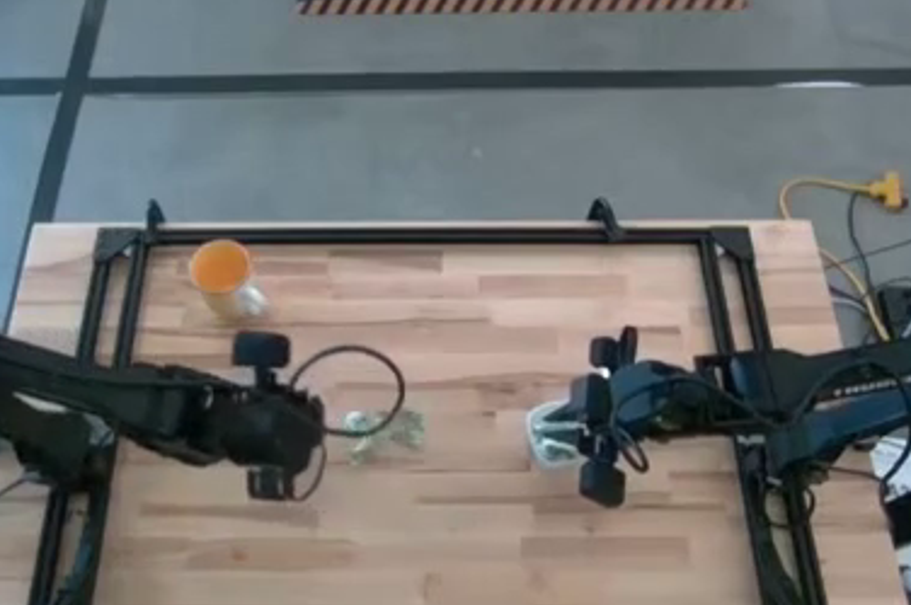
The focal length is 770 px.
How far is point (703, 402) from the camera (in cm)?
75.0
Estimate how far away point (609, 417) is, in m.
0.805
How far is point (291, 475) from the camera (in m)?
0.853
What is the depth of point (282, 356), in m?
0.837
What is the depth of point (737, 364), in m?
0.755
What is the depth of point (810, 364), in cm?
73.4
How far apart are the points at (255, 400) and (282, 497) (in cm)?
11.3
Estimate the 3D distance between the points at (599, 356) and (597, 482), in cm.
14.6
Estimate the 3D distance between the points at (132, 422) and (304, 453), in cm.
16.1
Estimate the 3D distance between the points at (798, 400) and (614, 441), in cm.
19.6
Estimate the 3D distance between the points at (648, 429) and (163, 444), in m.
0.487
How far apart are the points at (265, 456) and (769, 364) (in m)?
0.489
